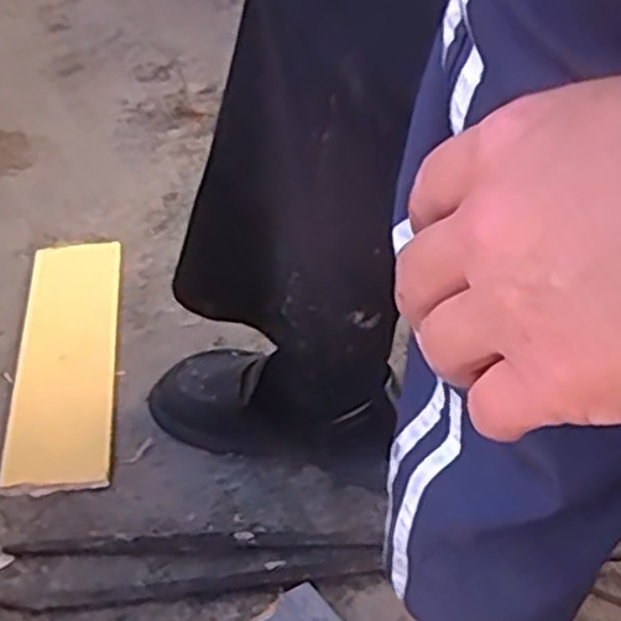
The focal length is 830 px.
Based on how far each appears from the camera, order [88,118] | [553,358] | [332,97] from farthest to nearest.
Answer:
[88,118] → [332,97] → [553,358]

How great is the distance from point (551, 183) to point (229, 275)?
1.386 ft

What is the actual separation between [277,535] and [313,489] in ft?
0.174

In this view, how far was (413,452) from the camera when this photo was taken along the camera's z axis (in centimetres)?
37.2

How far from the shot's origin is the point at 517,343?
0.183m

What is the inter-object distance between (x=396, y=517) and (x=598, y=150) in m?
0.253

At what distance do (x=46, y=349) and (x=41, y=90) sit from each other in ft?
1.767

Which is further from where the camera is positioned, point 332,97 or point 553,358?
point 332,97

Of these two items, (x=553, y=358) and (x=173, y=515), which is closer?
(x=553, y=358)

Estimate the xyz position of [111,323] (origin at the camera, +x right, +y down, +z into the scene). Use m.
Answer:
(-0.191, 0.015, 0.840)

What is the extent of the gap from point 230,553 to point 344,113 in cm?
33.8

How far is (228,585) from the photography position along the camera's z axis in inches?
23.37

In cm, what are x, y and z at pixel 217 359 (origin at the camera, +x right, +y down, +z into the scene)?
(-7.8, 4.3, 71.4)

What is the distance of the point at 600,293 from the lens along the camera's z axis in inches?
6.39

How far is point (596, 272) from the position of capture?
16.3 cm

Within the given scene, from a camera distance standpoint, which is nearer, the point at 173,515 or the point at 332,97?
the point at 332,97

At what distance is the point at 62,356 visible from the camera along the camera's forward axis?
794mm

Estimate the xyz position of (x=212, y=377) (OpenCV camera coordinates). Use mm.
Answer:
(-80, 57, 694)

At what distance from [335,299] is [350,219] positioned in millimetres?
72

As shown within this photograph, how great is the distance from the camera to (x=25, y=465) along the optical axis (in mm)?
694

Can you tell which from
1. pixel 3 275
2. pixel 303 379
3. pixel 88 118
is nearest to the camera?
pixel 303 379

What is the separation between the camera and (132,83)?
1.210m

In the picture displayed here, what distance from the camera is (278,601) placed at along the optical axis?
57.9 centimetres
